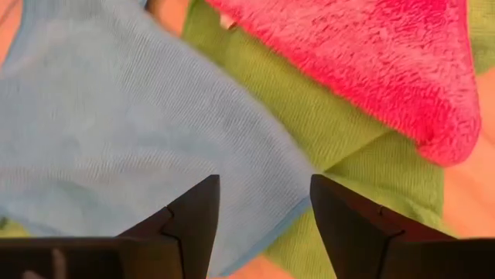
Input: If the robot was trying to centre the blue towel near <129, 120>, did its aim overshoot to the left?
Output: no
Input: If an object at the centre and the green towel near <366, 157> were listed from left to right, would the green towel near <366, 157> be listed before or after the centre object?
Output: after
